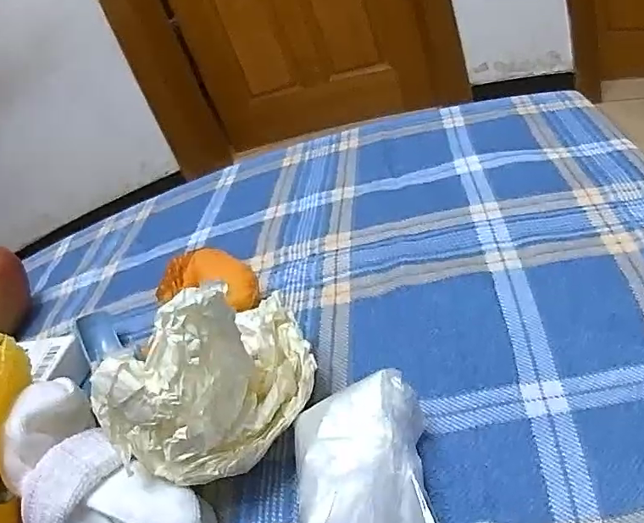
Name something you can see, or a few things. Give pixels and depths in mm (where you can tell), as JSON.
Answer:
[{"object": "table", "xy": [572, 267], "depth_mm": 180}, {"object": "clear plastic bag", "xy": [372, 504]}]

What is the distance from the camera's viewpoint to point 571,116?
0.285 metres

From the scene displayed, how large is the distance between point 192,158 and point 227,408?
176.1 centimetres

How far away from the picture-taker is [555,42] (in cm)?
148.2

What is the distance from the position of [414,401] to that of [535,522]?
4.6 centimetres

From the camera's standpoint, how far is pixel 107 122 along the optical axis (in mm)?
1668

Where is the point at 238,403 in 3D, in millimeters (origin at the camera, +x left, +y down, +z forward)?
(22, 36, 130)

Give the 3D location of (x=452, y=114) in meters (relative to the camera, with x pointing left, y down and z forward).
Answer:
(-0.081, -0.099, 0.328)

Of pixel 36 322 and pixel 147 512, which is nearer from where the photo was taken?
pixel 147 512

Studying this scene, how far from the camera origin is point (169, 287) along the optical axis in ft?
0.733

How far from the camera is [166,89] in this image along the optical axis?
5.365 ft

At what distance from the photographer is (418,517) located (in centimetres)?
10.4

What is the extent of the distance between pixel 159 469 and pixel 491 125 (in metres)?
0.264

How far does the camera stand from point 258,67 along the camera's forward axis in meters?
1.842

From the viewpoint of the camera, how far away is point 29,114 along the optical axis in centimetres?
161.9

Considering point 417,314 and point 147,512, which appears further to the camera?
point 417,314

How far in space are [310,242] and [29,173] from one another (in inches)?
74.92

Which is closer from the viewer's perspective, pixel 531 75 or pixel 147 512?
pixel 147 512
